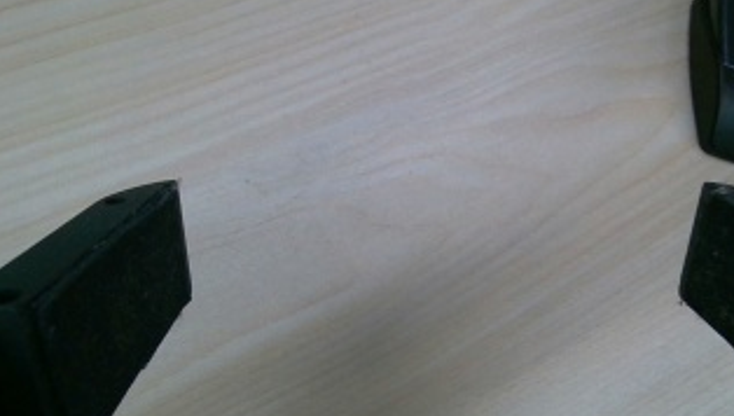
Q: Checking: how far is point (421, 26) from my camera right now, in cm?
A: 18.0 centimetres
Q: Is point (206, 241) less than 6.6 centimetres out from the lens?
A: No
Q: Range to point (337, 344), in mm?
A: 147 millimetres
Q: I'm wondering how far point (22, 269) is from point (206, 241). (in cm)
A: 9.0 centimetres
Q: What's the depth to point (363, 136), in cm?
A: 16.7 centimetres
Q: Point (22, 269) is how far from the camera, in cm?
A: 6.6 centimetres
